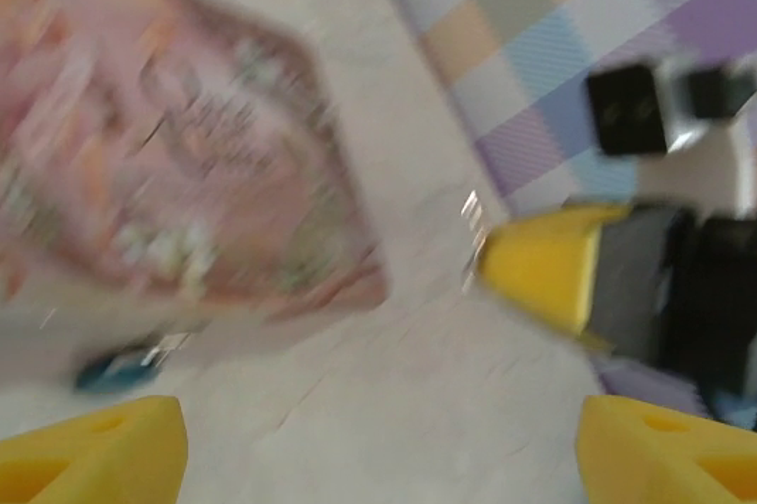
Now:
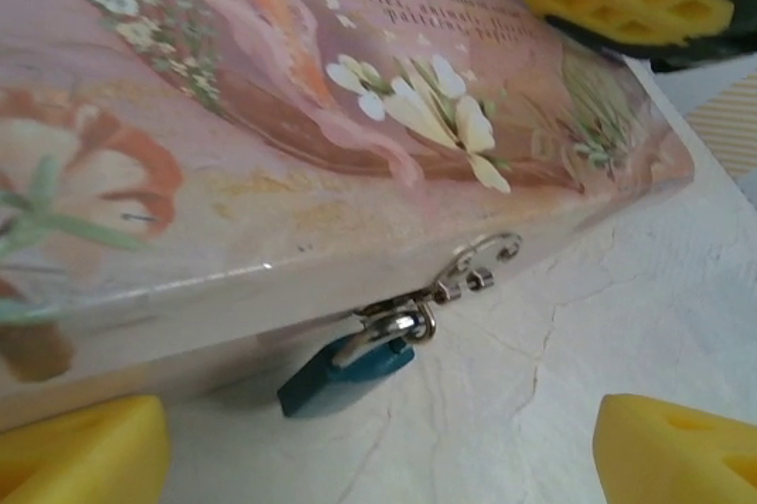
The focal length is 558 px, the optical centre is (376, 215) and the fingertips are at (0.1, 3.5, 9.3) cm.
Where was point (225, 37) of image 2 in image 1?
[65, 222]
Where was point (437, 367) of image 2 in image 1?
[209, 392]
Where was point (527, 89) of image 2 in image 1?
[256, 239]
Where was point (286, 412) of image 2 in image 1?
[76, 391]
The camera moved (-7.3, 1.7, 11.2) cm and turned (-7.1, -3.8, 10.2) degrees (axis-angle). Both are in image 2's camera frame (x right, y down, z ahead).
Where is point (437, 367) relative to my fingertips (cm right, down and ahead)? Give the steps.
In image 1: (209, 392)
Lens distortion: small
Without the rotation = (209, 392) rotated by (7.1, 3.8, -10.2) degrees = (279, 339)
Disparity in x = 279 − 437 = -158 px
Pixels from centre = 279 − 376 = -97 px
Depth = (focal length × move right − pixels from centre × move ahead) ÷ disparity = (558 × (-7.3) − (-97) × 11.2) ÷ (-158) = (-4073.4 − (-1086.4)) ÷ (-158) = -2987 ÷ (-158) = 18.9 cm
Right of the camera = (x − centre x) × depth ÷ focal length = (437 − 376) × 18.9 ÷ 558 = 2.1 cm
Down from the camera = (y − centre y) × depth ÷ focal length = (367 − 215) × 18.9 ÷ 558 = 5.1 cm
From the fingertips = (right, down, depth) − fingertips = (2.1, 5.1, 18.9) − (0.1, 3.5, 9.3) = (2.0, 1.6, 9.6) cm
Would closing now pinch that exact spot? no
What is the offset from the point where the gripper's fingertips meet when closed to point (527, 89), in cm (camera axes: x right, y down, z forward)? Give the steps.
In image 1: (256, 239)
Lens distortion: small
Without the rotation = (256, 239) rotated by (7.1, 3.8, -10.2) degrees = (294, 188)
Disparity in x = 294 − 527 = -233 px
Pixels from centre = 294 − 376 = -82 px
Depth = (focal length × move right − pixels from centre × move ahead) ÷ disparity = (558 × (-7.3) − (-82) × 11.2) ÷ (-233) = (-4073.4 − (-918.4)) ÷ (-233) = -3155 ÷ (-233) = 13.5 cm
Right of the camera = (x − centre x) × depth ÷ focal length = (527 − 376) × 13.5 ÷ 558 = 3.7 cm
Down from the camera = (y − centre y) × depth ÷ focal length = (89 − 215) × 13.5 ÷ 558 = -3.0 cm
From the fingertips = (right, down, depth) − fingertips = (3.7, -3.0, 13.5) − (0.1, 3.5, 9.3) = (3.6, -6.5, 4.2) cm
Would closing now pinch that exact spot? no
